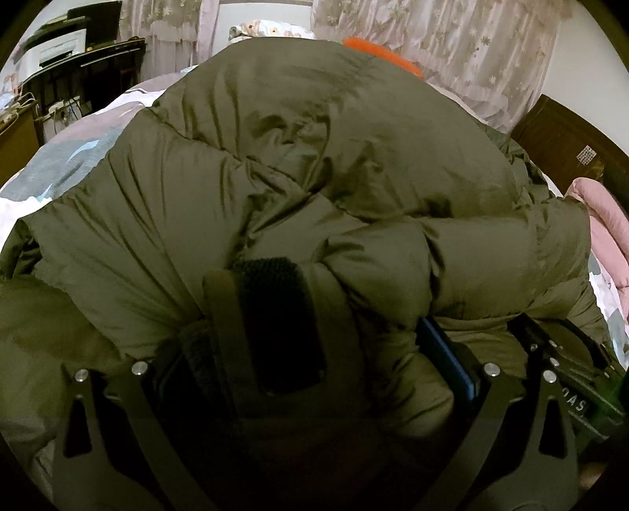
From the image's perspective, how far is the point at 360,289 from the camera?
0.082 metres

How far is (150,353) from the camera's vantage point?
3.34 inches

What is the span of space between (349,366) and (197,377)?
0.053 metres

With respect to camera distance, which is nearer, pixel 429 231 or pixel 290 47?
pixel 429 231

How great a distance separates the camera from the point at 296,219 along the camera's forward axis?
10.4 cm

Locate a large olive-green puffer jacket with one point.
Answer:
(315, 165)

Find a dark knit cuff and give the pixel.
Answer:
(275, 311)

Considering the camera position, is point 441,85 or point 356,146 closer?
point 356,146

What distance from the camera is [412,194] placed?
0.104m

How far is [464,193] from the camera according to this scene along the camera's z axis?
0.103 m

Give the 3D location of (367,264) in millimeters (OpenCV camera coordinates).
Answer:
(19, 5, 84)

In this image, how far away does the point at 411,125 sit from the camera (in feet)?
0.334

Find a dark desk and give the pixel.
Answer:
(79, 79)

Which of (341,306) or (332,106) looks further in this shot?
(332,106)

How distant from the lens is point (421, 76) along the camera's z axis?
1.031 m

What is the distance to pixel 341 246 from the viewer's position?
0.091 metres

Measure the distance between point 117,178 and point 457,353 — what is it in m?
0.185

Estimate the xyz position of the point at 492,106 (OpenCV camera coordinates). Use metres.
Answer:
(1.215, -0.978, 1.091)

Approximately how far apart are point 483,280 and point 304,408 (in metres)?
0.090
